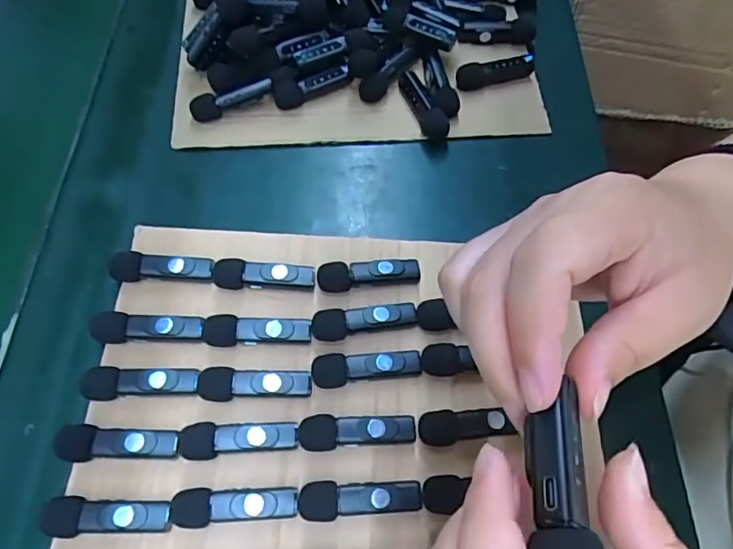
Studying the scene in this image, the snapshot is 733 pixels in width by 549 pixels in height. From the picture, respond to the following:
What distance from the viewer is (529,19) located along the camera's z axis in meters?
0.466

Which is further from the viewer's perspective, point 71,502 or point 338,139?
point 338,139

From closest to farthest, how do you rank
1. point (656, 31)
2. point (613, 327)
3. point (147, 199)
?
point (613, 327), point (147, 199), point (656, 31)

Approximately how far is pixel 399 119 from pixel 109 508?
324 millimetres

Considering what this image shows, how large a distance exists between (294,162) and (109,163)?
0.135m

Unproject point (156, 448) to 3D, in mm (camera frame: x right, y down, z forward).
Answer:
(-115, 95, 294)

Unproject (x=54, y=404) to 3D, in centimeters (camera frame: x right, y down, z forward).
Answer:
(-18.1, 7.5, 31.3)

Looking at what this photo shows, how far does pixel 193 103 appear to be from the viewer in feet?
1.344

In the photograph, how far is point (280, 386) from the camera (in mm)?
311

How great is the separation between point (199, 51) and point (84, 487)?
31.3 cm

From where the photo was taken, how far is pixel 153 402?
1.023ft

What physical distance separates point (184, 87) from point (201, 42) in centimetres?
3.7

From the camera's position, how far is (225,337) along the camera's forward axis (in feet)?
1.080

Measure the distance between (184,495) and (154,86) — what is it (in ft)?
1.016

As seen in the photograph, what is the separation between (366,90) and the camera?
1.388 feet

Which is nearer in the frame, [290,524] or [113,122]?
[290,524]

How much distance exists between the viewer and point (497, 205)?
1.280 ft

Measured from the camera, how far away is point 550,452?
0.509ft

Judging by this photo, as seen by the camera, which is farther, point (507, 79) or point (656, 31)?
point (656, 31)

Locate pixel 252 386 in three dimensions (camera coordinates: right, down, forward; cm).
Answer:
(-6.5, 6.4, 30.8)

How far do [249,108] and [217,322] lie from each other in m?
0.183

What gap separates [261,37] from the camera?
1.349 feet

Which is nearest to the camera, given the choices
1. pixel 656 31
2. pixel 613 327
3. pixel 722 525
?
pixel 613 327
